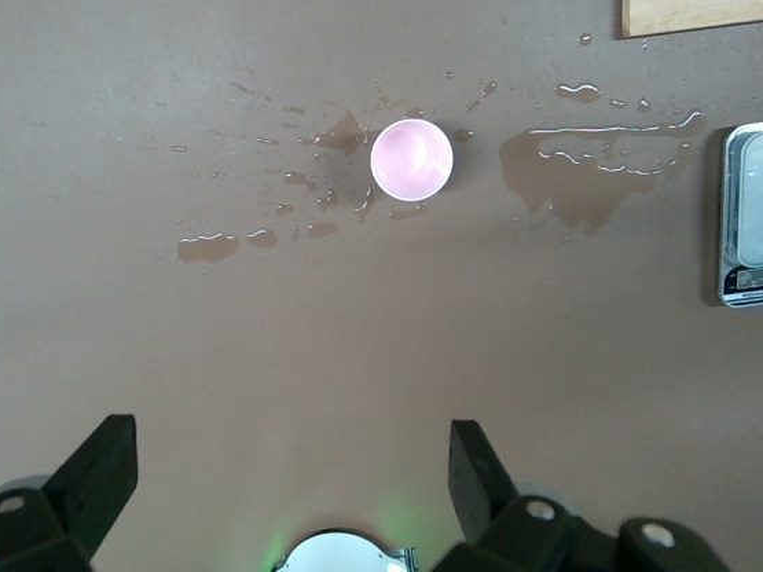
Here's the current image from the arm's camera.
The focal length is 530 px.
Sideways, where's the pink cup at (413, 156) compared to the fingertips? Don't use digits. Nine centimetres right
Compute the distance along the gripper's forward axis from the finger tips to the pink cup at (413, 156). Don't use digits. Thirty-seven centimetres
